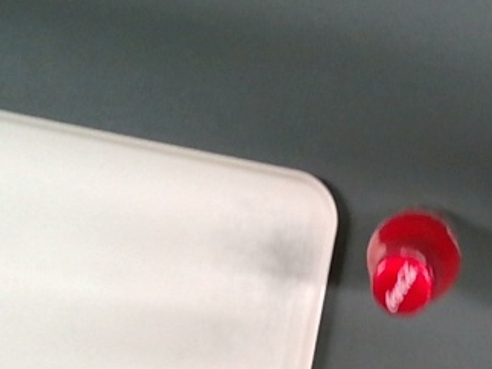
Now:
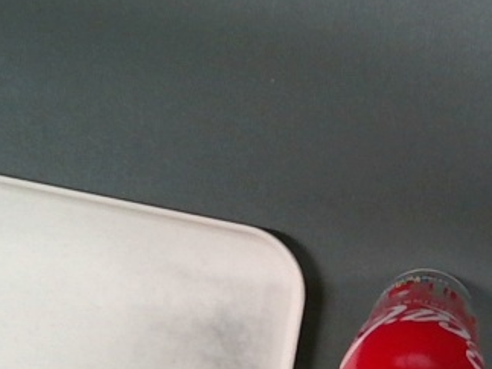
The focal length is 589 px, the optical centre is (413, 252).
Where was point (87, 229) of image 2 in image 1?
[181, 177]
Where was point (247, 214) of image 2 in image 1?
[289, 161]
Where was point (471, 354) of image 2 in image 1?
[448, 228]
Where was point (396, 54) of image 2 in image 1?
[399, 51]
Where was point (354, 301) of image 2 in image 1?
[370, 225]
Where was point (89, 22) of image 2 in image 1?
[184, 30]
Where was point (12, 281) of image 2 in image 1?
[126, 215]
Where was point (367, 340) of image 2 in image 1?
[386, 223]
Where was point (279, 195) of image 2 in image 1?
[317, 151]
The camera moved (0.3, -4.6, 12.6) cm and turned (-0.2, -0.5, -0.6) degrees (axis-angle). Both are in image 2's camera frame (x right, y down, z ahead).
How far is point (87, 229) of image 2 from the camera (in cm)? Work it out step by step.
Same point in image 1: (181, 177)
Lens distortion: small
With the camera's turn undone = (181, 177) rotated by (0.2, 0.5, 0.6) degrees = (188, 173)
Parallax in x = 188 − 87 = 101 px
Pixels from centre = 188 − 413 = -225 px
Depth = (focal length × move right − pixels from centre × move ahead) / parallax = (589 × 0.3 − (-225) × 12.6) / 101 = (176.7 − (-2835)) / 101 = 3011.7 / 101 = 29.8 cm
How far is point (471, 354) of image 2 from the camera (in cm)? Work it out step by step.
Same point in image 1: (448, 228)
Lens distortion: small
With the camera's turn undone = (448, 228) rotated by (0.2, 0.5, 0.6) degrees = (453, 226)
Parallax in y = 226 − 354 = -128 px
Pixels from centre = 226 − 252 = -26 px
Depth = (focal length × move down − pixels from centre × move ahead) / parallax = (589 × (-4.6) − (-26) × 12.6) / (-128) = (-2709.4 − (-327.6)) / (-128) = -2381.8 / (-128) = 18.6 cm
